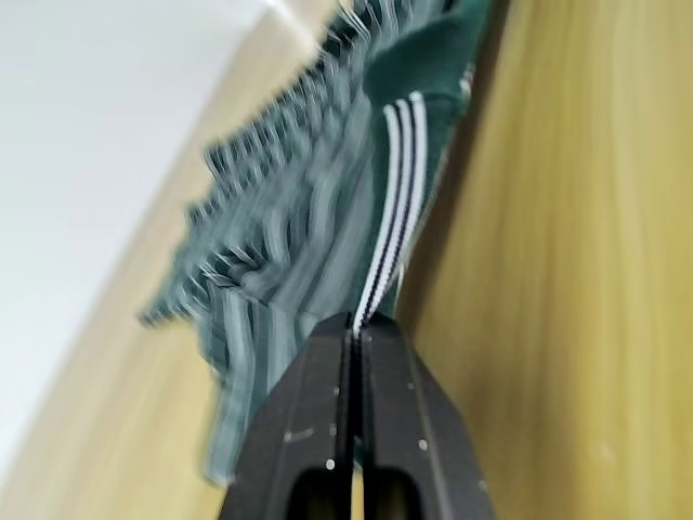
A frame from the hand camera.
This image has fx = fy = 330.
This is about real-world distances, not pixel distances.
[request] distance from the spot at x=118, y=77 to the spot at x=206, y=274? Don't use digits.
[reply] Fifty-eight centimetres
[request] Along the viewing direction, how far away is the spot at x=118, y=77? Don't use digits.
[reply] Sixty centimetres
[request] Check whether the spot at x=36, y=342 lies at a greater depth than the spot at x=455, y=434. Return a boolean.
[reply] True
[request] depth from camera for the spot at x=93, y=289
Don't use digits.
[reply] Sixty-one centimetres
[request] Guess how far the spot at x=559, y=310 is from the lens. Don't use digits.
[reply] Ten centimetres
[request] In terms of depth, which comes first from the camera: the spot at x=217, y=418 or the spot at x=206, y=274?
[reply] The spot at x=217, y=418
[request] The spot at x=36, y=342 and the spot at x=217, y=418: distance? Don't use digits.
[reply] Fifty-nine centimetres
